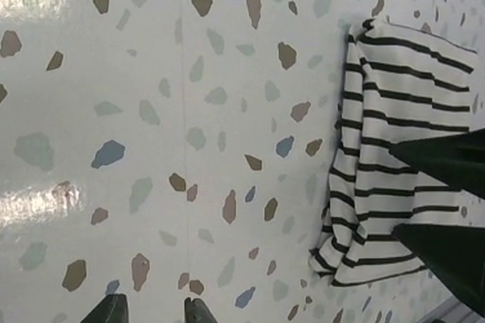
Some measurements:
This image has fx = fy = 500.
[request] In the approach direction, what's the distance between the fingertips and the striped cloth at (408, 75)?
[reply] 9.6 in
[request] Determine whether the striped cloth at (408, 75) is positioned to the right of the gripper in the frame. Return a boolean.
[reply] true
